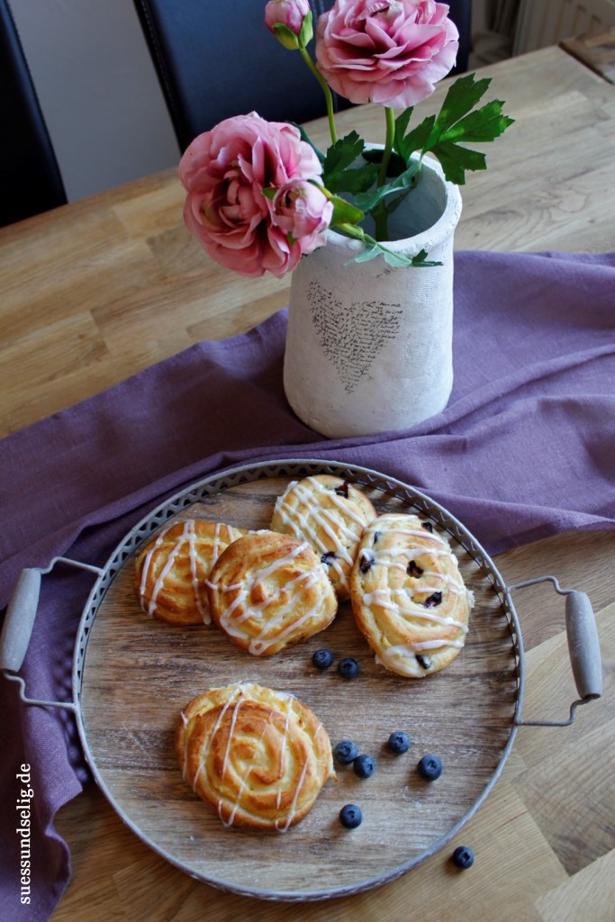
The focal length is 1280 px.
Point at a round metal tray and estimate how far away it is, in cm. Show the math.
Position in the image: (360, 711)
Endpoints: (73, 678), (511, 740)
Apparent size = √((511 - 73)² + (740 - 678)²) = 442 px
Physical size ≈ 31.1 cm
Distance = focal length × physical size / apparent size = 1280 × 31.1 / 442 = 90.1 cm
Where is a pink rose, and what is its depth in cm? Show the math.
Position in the image: (240, 195)
Endpoints: (240, 273), (246, 116)
Apparent size = √((246 - 240)² + (273 - 116)²) = 157 px
Physical size ≈ 9.9 cm
Distance = focal length × physical size / apparent size = 1280 × 9.9 / 157 = 80.7 cm
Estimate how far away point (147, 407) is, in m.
1.119
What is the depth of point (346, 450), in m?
1.028
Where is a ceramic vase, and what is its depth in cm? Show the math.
Position in the image: (375, 322)
Endpoints: (329, 436), (438, 165)
Apparent size = √((438 - 329)² + (436 - 165)²) = 292 px
Physical size ≈ 22.4 cm
Distance = focal length × physical size / apparent size = 1280 × 22.4 / 292 = 98.2 cm
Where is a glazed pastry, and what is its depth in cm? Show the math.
Position in the image: (411, 596)
Endpoints: (392, 512), (425, 675)
Apparent size = √((425 - 392)² + (675 - 512)²) = 166 px
Physical size ≈ 12.0 cm
Distance = focal length × physical size / apparent size = 1280 × 12.0 / 166 = 92.5 cm
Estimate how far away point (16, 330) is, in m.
1.179
